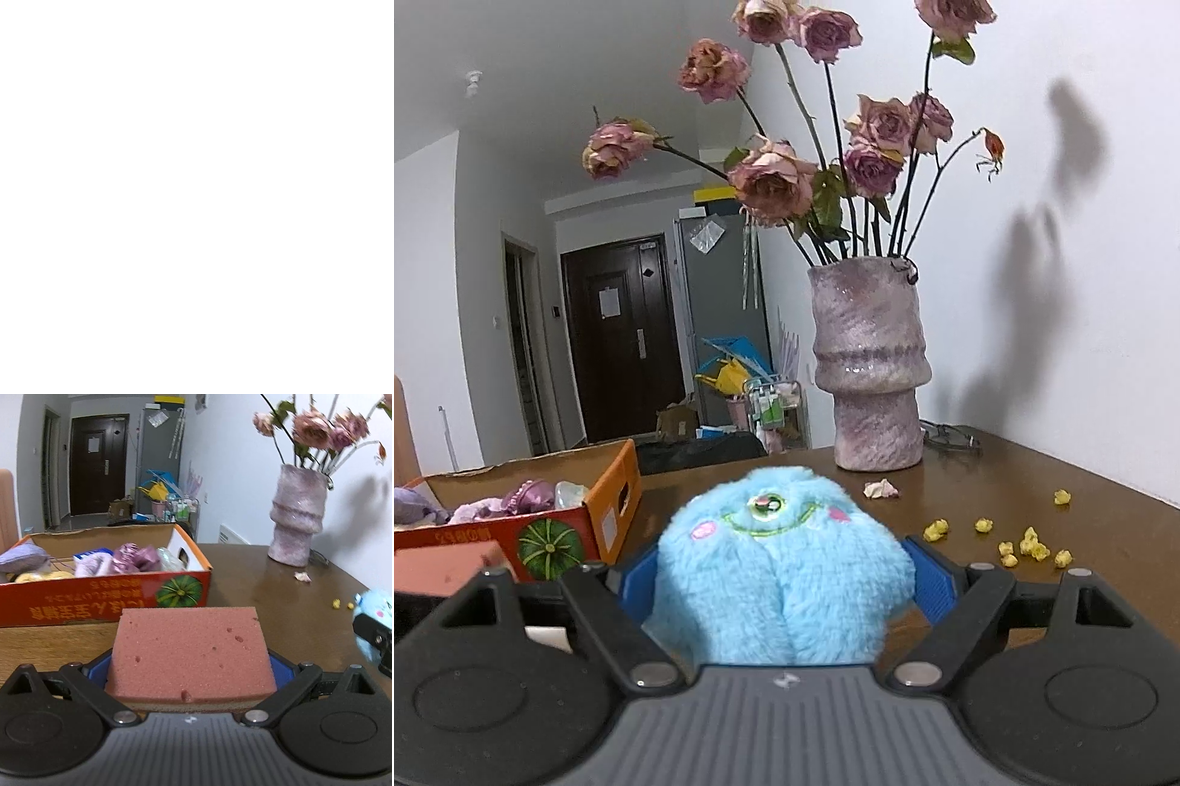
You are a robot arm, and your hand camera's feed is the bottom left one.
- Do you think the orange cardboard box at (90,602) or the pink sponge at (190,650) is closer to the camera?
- The pink sponge.
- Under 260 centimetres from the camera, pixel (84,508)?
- No.
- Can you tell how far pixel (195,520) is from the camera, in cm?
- 203.0 centimetres.
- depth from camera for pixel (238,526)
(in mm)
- 1280 millimetres.
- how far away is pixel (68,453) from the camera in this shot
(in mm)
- 3364 millimetres.
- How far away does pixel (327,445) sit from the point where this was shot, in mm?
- 271 millimetres.
